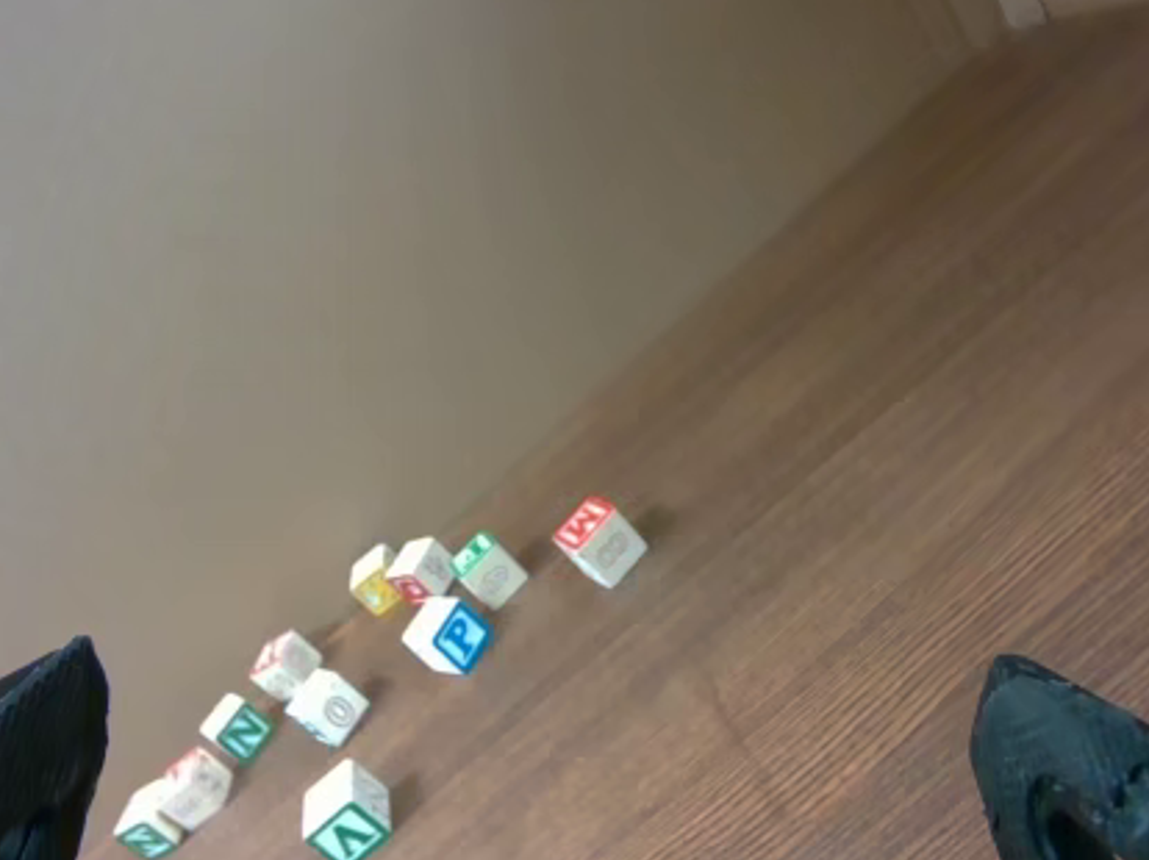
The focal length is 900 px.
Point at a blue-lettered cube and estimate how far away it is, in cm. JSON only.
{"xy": [448, 633], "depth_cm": 48.3}
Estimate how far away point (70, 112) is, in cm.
53.1
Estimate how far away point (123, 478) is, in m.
0.589
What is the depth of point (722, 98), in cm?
62.9
